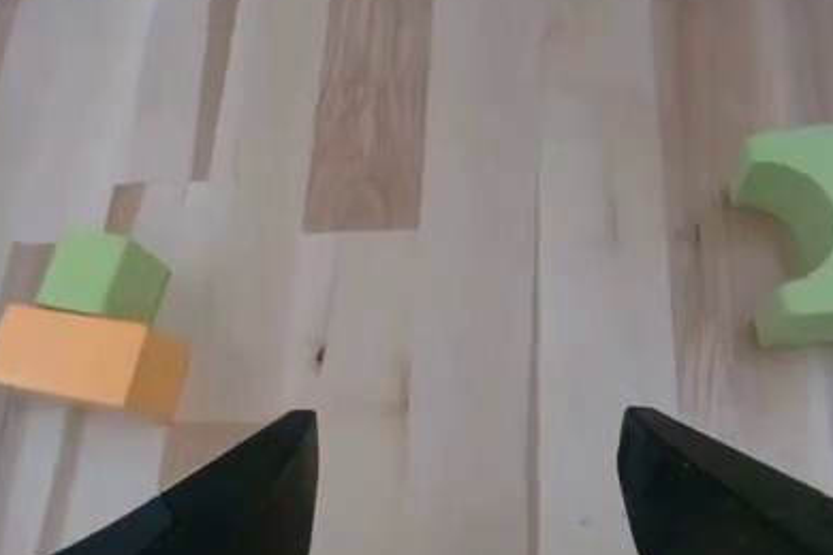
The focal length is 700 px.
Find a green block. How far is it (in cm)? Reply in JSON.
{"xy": [804, 186], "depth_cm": 21.1}
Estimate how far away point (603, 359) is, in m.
0.232
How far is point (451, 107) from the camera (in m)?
0.275
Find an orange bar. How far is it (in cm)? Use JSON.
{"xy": [86, 359], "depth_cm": 23.7}
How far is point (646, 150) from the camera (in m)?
0.253
